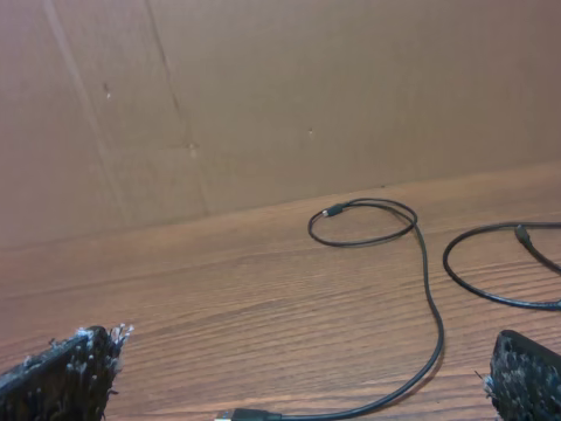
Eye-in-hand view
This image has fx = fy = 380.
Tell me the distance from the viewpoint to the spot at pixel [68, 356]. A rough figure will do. 8 cm.
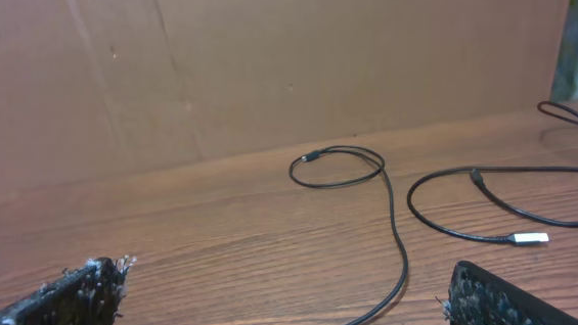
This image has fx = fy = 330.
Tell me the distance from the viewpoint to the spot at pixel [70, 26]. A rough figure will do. 54 cm.
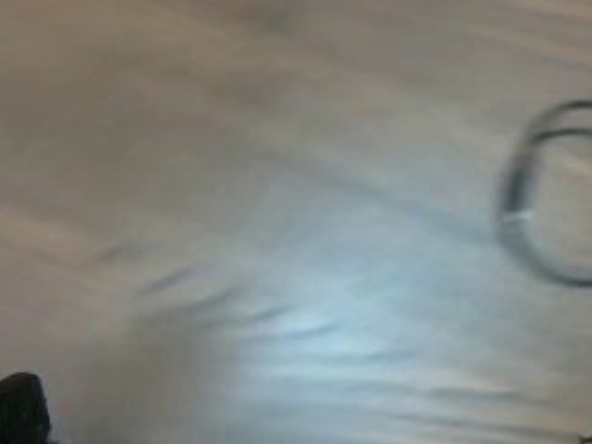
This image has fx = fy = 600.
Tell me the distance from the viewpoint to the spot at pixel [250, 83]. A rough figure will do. 38 cm.
